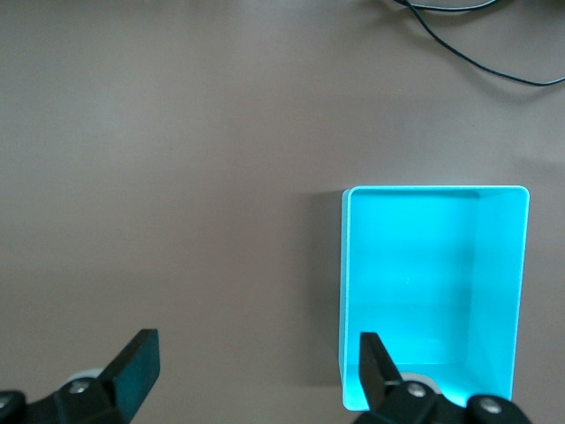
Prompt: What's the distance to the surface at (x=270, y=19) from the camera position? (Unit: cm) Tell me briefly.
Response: 51.3 cm or so.

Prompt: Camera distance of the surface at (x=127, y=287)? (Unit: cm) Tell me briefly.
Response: Roughly 56.3 cm from the viewpoint.

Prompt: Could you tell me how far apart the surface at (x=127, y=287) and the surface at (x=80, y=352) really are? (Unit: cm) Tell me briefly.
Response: Roughly 14.4 cm.

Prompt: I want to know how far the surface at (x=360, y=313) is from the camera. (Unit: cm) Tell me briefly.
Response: 56.8 cm.

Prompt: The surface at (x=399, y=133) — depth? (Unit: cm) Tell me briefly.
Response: 53.4 cm.

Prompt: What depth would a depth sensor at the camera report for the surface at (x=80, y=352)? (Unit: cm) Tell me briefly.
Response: Approximately 57.6 cm.

